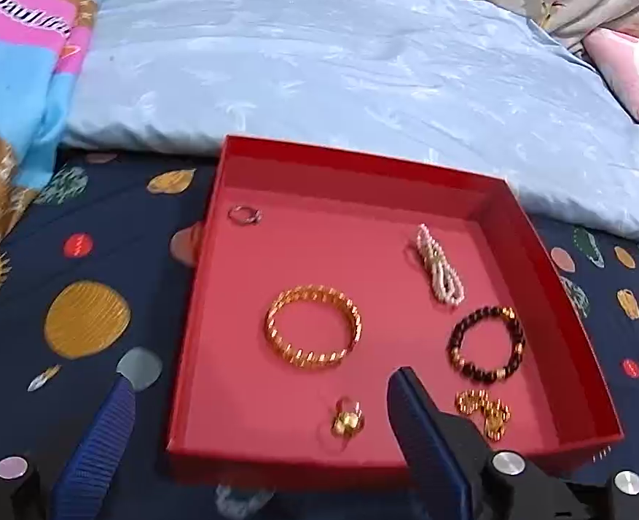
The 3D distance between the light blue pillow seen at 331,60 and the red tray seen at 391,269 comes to 325 millimetres.
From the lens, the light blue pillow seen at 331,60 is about 527 millimetres away.
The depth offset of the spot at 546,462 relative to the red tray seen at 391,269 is -128 millimetres.
